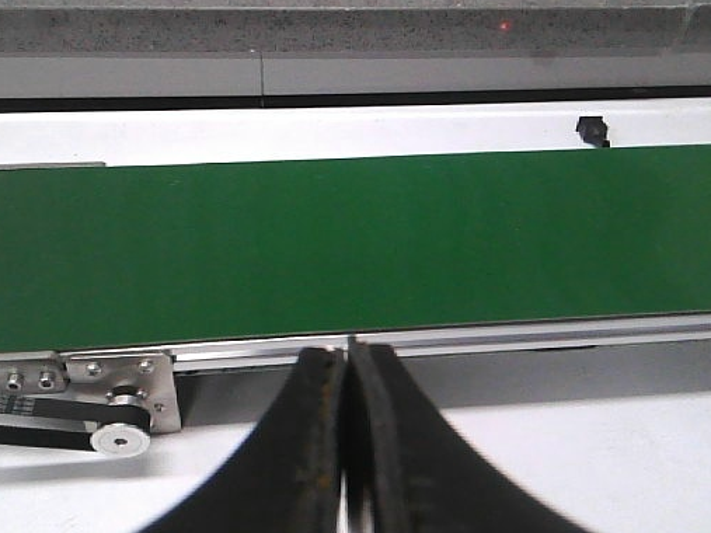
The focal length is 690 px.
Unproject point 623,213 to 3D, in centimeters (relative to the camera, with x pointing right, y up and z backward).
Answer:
(16.4, 3.2, -42.5)

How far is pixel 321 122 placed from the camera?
24.09 inches

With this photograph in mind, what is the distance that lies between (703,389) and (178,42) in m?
0.465

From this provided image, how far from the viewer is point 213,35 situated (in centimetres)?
56.7

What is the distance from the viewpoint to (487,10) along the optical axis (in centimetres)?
57.4

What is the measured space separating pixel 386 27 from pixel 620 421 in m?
0.360

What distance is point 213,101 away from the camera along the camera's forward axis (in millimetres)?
625

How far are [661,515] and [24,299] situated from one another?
1.128 feet

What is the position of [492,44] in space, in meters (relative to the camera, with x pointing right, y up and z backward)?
(0.120, 0.195, -0.598)

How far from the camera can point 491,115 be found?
24.84 inches

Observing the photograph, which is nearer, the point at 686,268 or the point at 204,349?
the point at 204,349

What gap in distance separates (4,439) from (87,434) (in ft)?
0.126

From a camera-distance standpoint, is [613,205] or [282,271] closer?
[282,271]

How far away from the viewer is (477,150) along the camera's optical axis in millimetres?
588

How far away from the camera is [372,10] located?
56.3 centimetres

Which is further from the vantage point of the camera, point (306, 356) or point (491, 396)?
point (491, 396)

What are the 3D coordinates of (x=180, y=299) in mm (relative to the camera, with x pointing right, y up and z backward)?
(-92, -17, -360)

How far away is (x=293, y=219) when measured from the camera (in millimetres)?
410

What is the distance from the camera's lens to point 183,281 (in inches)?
14.57

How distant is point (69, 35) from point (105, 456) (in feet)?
1.177

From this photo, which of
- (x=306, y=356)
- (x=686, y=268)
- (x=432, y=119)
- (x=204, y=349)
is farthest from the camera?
(x=432, y=119)

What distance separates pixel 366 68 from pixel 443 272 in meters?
0.300

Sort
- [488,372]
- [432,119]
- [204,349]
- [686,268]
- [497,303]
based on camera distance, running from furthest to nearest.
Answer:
[432,119], [488,372], [686,268], [497,303], [204,349]
